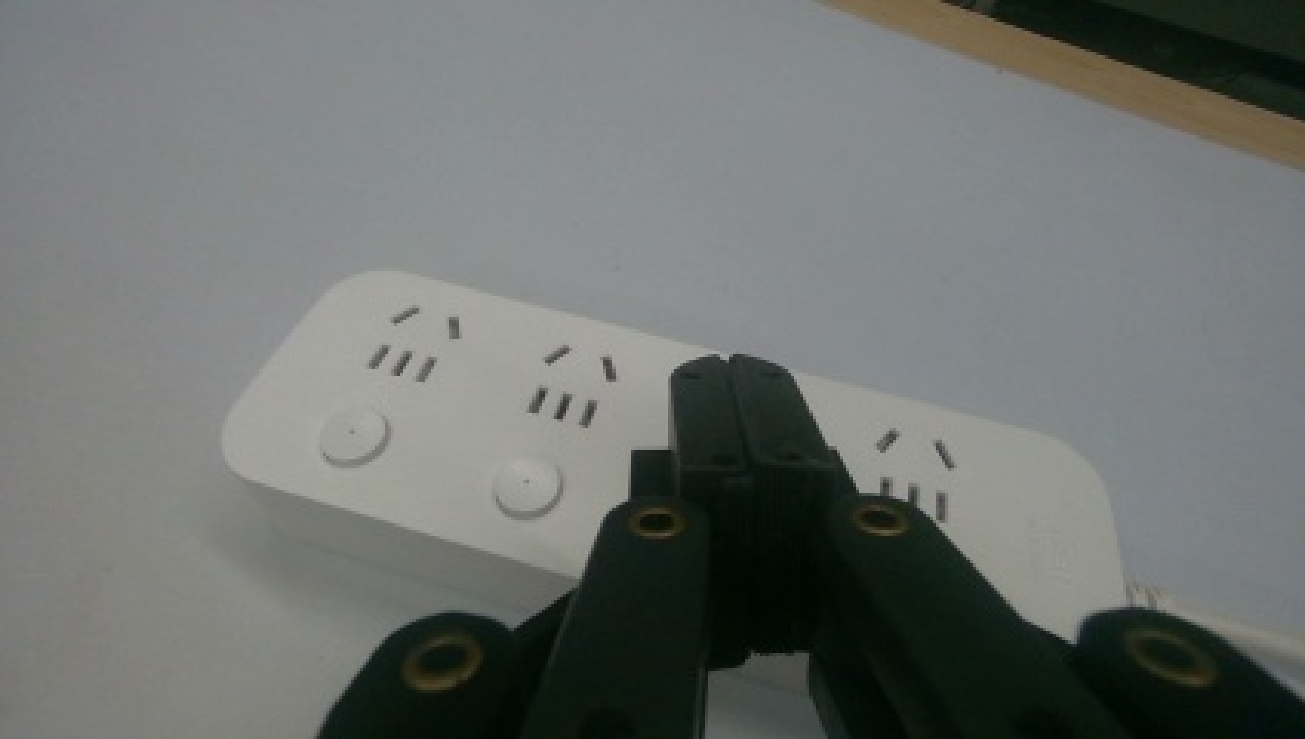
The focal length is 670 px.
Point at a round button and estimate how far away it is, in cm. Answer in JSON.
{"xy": [355, 438], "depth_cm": 14.7}
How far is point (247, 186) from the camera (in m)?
0.241
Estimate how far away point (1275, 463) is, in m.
0.205
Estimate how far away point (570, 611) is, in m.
0.060
